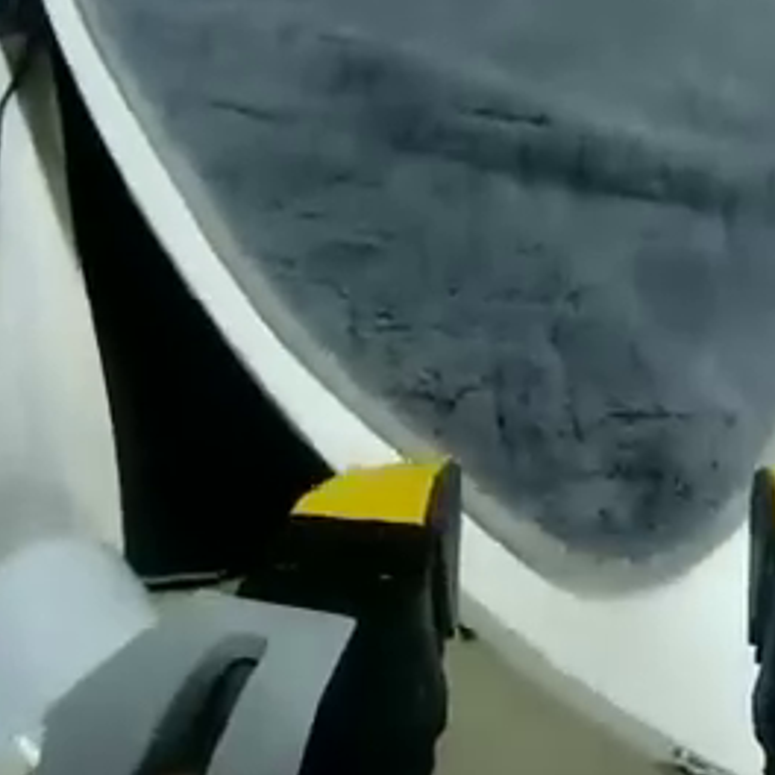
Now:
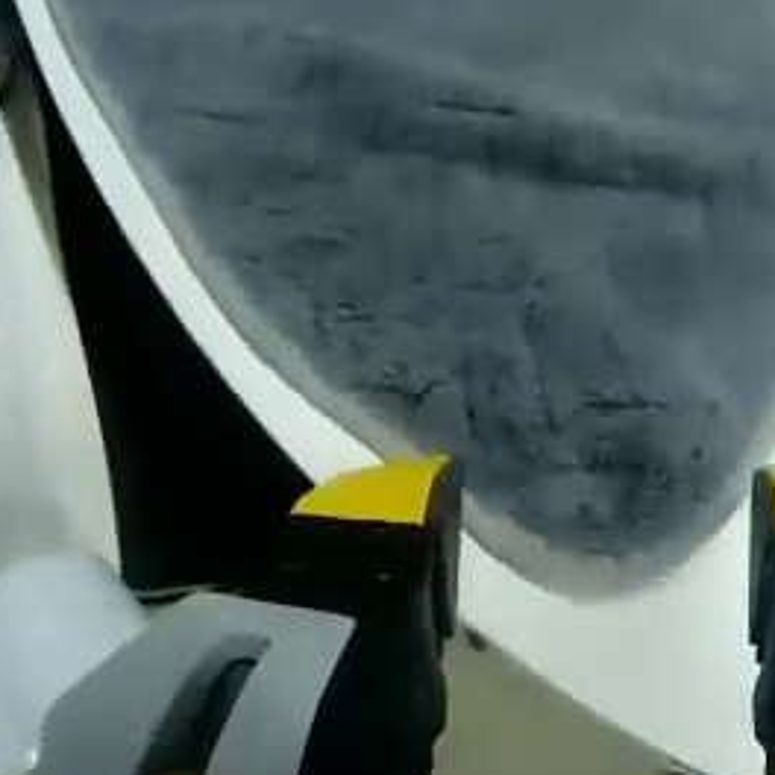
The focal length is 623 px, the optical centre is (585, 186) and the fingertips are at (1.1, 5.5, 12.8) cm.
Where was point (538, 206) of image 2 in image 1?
[571, 216]
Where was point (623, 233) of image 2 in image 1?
[651, 245]
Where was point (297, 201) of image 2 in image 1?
[332, 204]
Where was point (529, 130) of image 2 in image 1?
[562, 140]
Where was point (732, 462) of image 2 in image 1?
[745, 471]
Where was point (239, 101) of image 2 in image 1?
[271, 97]
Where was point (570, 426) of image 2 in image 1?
[595, 435]
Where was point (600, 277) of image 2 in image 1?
[627, 289]
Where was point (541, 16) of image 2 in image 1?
[573, 23]
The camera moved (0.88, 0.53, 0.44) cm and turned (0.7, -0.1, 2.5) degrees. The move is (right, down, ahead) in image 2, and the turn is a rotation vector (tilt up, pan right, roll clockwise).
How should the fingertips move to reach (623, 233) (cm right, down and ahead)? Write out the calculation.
In image 1: (651, 245)
Lens distortion: small
Without the rotation = (651, 245) rotated by (-0.7, 0.1, -2.5) degrees = (655, 250)
Parallax in x = 655 - 623 = 32 px
Pixels from centre = 655 - 585 = 70 px
Depth = (focal length × move right - pixels from centre × move ahead) / parallax = (623 × 0.88 - 70 × 0.44) / 32 = (548.24 - 30.8) / 32 = 517.44 / 32 = 16.2 cm
Right of the camera = (x - centre x) × depth / focal length = (623 - 585) × 16.2 / 623 = 1.0 cm
Down from the camera = (y - centre y) × depth / focal length = (233 - 186) × 16.2 / 623 = 1.2 cm
Offset = (right, down, depth) - fingertips = (1.0, 1.2, 16.2) - (1.1, 5.5, 12.8) = (-0.1, -4.3, 3.4) cm
Between the fingers? no
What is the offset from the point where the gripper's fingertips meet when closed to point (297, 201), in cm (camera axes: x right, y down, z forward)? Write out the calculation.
In image 1: (332, 204)
Lens distortion: too large to triangulate
Depth by eye ≈ 15.0 cm
Right of the camera ≈ -7.5 cm
Down from the camera ≈ 0.4 cm
Offset = (right, down, depth) - fingertips = (-7.5, 0.4, 15.0) - (1.1, 5.5, 12.8) = (-8.6, -5.1, 2.2) cm
Between the fingers? no
